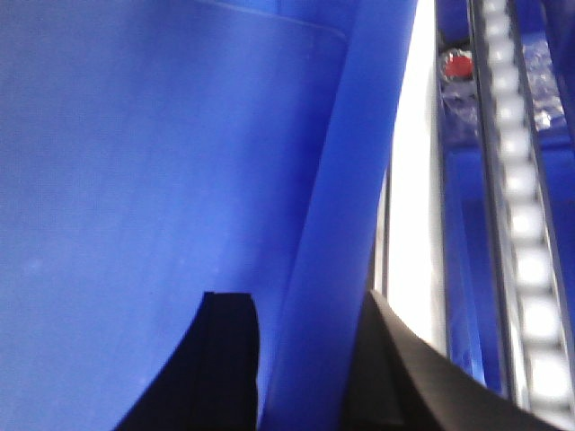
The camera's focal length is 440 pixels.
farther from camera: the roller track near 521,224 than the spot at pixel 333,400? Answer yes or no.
yes

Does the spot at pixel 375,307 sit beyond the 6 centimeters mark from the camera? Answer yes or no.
yes

